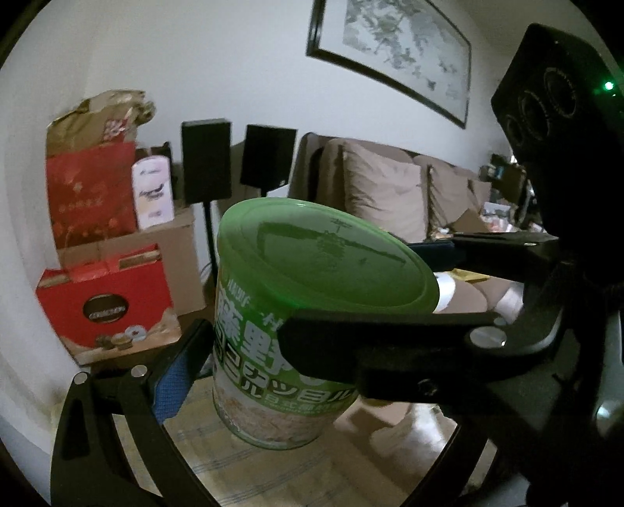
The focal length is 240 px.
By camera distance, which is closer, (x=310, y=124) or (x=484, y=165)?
(x=310, y=124)

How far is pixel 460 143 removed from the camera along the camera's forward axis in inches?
66.77

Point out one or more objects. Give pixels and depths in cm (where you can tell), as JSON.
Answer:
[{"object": "brown sofa", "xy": [390, 187], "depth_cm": 95.4}, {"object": "green-lidded canister", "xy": [280, 350]}, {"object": "red box", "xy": [105, 308], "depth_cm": 35.5}]

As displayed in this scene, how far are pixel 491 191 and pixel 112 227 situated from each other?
3.012 metres

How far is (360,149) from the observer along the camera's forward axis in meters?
0.899

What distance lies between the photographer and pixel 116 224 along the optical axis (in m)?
0.402

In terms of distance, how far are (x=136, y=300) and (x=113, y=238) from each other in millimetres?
149

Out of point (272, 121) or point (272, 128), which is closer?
point (272, 128)

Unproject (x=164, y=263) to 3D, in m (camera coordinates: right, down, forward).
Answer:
(-0.343, 0.027, 0.494)

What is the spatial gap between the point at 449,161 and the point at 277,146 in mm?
1652

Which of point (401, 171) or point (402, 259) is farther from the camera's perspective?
point (401, 171)

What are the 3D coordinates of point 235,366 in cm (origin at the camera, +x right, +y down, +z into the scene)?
(-2.9, 4.5, 8.4)

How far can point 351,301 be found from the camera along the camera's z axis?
0.241 ft

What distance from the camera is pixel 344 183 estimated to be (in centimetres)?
92.5

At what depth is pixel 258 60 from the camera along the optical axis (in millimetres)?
715

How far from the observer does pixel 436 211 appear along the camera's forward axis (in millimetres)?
1268

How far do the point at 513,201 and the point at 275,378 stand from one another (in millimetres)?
3146

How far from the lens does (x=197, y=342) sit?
0.294 feet
